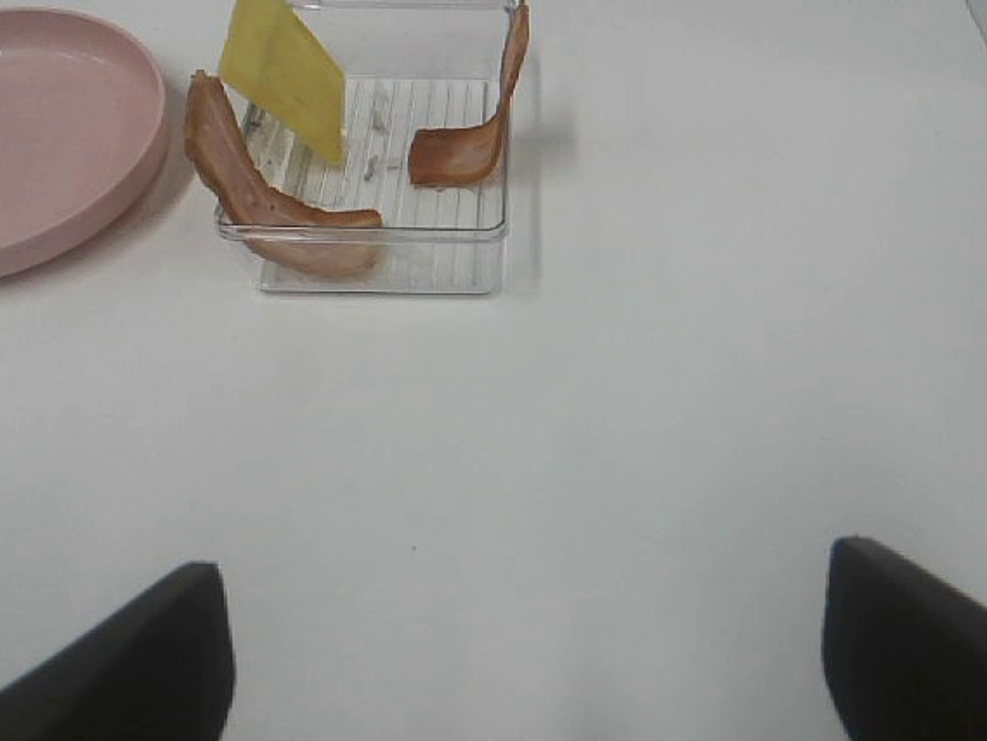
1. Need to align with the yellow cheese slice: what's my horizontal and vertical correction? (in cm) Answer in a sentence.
The end effector points straight at the yellow cheese slice after shifting 11.6 cm left and 6.6 cm up.
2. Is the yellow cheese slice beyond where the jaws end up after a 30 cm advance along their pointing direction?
Yes.
